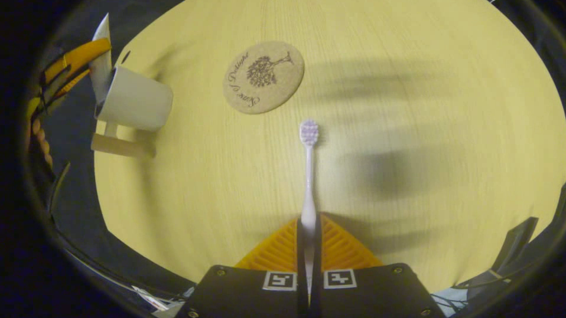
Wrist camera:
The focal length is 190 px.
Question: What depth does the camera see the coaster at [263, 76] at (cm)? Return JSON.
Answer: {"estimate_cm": 20.1}

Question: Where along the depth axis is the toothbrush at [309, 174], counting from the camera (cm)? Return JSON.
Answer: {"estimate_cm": 16.6}

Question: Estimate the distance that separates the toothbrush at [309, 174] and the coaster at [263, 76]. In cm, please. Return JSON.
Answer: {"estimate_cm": 13.3}

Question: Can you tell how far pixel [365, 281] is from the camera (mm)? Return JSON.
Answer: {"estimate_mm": 64}

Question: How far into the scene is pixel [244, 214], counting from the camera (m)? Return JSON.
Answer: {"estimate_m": 0.200}

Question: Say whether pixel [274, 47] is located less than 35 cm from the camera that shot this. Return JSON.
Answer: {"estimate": true}

